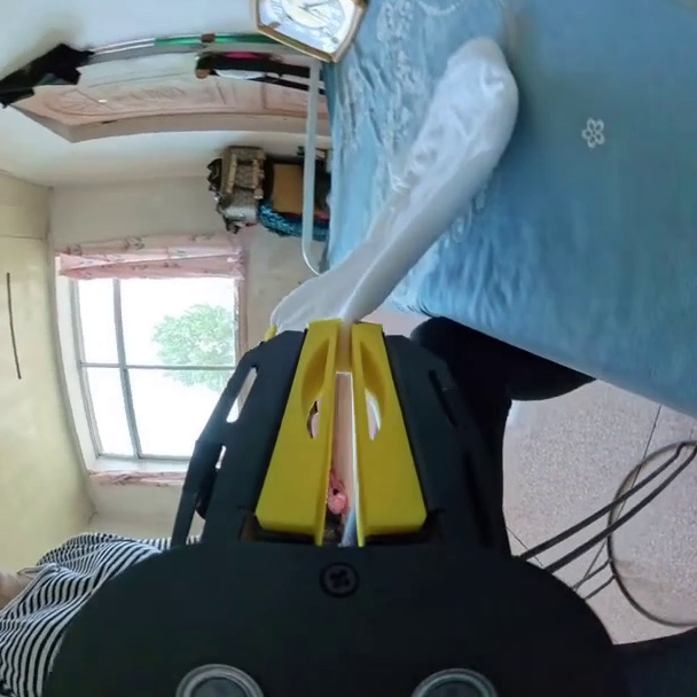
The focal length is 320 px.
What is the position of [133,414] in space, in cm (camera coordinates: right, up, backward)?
(-306.7, -97.5, -395.6)

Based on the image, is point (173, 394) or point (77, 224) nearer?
point (77, 224)

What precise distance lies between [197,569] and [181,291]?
4.103 m

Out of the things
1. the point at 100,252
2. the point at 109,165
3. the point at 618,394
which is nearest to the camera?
the point at 618,394

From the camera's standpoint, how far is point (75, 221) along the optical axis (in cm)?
285.7

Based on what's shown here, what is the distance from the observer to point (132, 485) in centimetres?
368.9

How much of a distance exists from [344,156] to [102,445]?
5.270 m

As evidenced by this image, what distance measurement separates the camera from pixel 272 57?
3.640 ft

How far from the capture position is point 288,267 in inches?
142.52

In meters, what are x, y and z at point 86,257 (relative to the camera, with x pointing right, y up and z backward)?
(-3.131, 1.050, -2.978)

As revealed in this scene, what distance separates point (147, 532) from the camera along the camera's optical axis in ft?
12.088

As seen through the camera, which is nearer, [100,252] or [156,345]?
[100,252]

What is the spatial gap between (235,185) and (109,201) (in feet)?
6.360

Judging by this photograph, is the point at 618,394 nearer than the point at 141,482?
Yes

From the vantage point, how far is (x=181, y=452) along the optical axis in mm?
4209

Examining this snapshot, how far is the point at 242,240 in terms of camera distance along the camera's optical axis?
341.4 centimetres

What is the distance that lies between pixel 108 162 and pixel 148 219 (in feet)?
2.792

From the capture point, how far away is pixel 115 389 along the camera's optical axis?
382.1 cm

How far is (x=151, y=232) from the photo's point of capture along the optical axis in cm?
314.5

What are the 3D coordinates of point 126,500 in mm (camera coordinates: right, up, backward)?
(-3188, -2242, -3718)

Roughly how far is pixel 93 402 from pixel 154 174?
3.304m

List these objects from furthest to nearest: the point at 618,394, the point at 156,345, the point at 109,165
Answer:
the point at 156,345 → the point at 109,165 → the point at 618,394

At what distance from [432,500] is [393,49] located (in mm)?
915
